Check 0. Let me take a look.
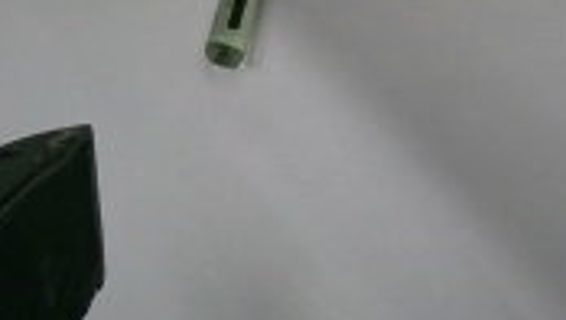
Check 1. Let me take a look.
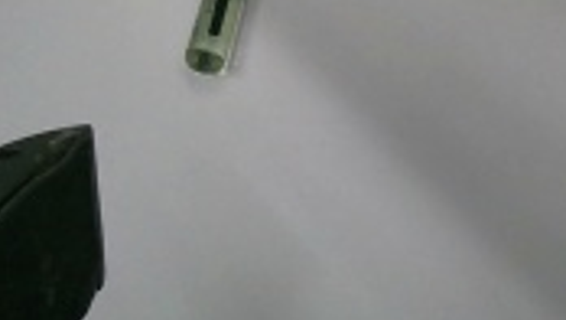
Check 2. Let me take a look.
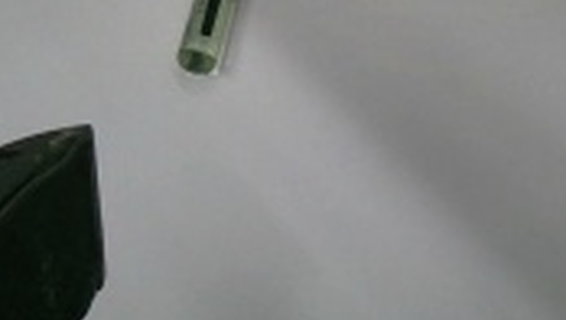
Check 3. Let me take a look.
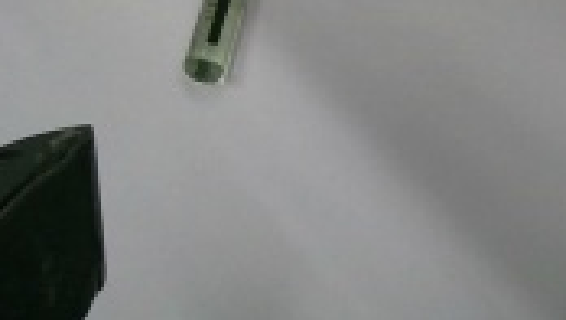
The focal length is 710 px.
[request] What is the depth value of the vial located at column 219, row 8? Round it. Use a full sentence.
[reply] In this image, the depth of the vial located at column 219, row 8 is roughly 19 cm.
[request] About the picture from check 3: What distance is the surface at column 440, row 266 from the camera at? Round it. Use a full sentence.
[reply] The camera depth at the surface at column 440, row 266 is 15 cm.
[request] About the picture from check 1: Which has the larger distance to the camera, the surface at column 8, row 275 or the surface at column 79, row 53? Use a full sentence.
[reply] Of the surface at column 8, row 275 and the surface at column 79, row 53, the camera is farther from the surface at column 79, row 53.
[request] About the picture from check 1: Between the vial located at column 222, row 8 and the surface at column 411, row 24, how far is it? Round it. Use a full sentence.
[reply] As the crow flies, the surface at column 411, row 24 to the vial located at column 222, row 8 is 5 cm.
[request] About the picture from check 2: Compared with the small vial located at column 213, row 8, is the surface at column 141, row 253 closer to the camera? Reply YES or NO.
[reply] YES
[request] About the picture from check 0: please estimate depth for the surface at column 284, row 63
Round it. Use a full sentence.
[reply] In camera coordinates, the surface at column 284, row 63 has a depth of 18 cm.
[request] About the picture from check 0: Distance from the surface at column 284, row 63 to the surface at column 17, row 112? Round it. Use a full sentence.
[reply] A string stretched from the surface at column 17, row 112 to the surface at column 284, row 63 would measure 7 cm.
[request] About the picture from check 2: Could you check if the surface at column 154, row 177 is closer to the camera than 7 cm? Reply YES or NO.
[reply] NO
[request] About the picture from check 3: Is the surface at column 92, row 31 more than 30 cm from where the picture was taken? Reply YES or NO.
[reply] NO
